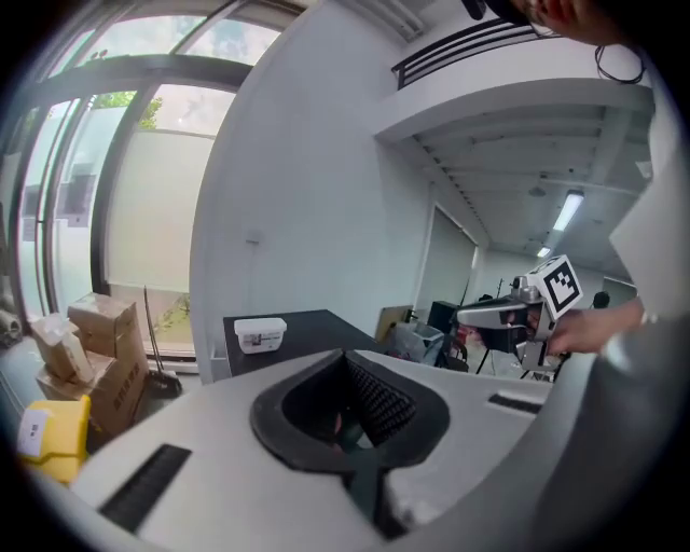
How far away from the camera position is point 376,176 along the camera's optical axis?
1.411 m

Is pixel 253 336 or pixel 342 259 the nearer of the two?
pixel 253 336

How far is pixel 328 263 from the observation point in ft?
4.295

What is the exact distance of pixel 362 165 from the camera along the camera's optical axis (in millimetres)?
1299

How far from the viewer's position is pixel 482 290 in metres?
4.546

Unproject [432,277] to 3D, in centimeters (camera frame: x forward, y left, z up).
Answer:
(270.2, -161.3, -8.7)

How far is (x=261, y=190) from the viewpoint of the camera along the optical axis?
3.025 ft

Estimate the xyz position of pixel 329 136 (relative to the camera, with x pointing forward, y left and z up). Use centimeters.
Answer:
(106.9, 10.7, 108.6)

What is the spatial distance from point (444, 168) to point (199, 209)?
9.133ft

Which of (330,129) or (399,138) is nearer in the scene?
(330,129)

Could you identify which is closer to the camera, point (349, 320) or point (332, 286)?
point (332, 286)

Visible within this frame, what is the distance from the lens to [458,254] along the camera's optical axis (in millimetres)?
3394

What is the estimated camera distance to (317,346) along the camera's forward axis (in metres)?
0.610

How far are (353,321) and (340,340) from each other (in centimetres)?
93.6

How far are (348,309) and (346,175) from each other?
3.961ft

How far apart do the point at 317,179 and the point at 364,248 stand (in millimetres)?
726

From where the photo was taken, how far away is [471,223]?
320.8cm
